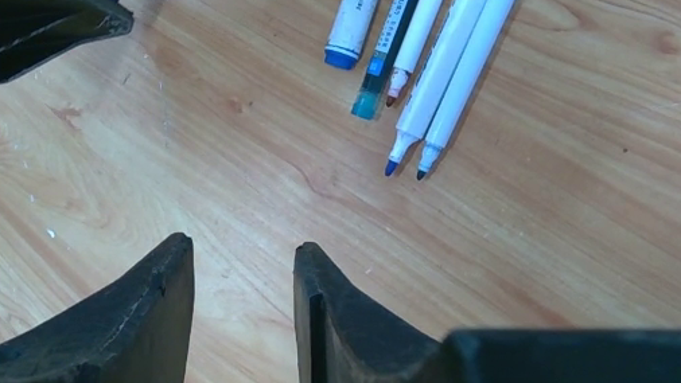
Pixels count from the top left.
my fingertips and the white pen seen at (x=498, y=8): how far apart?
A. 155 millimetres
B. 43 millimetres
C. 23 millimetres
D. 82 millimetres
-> A
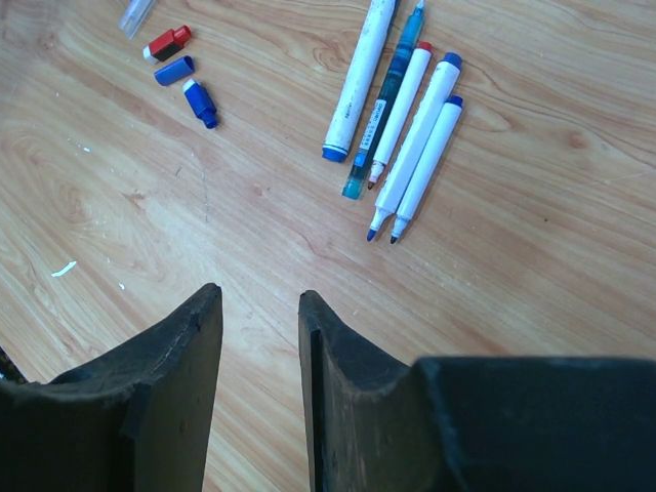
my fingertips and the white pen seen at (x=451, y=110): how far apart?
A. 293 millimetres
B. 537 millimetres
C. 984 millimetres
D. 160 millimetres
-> D
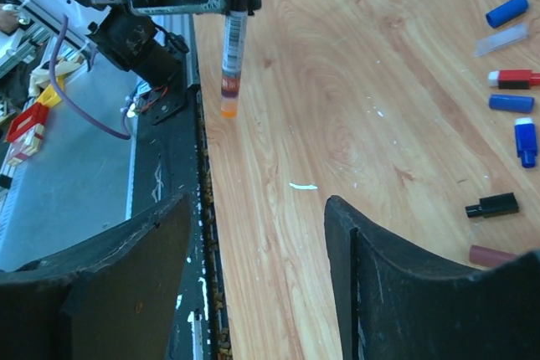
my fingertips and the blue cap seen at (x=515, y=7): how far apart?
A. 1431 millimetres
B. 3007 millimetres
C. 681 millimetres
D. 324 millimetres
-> D
